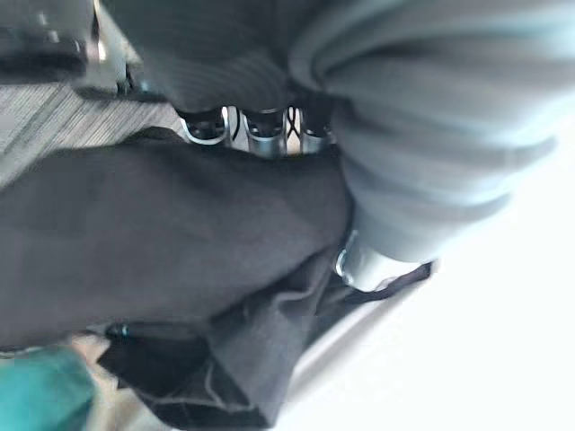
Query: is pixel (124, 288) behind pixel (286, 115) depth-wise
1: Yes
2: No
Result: 2: No
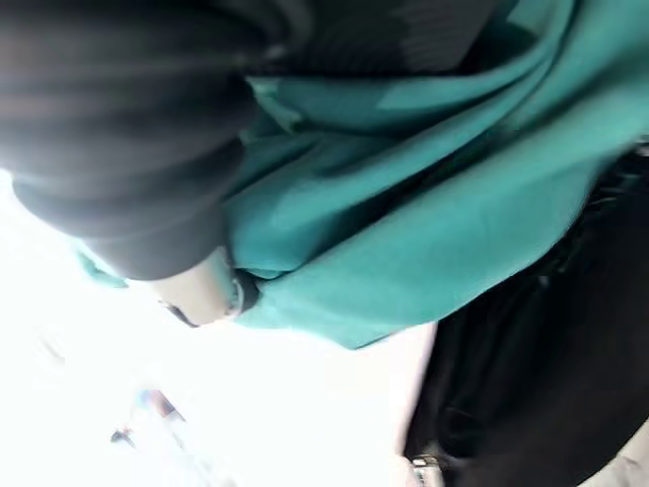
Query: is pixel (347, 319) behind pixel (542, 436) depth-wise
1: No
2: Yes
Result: 1: No
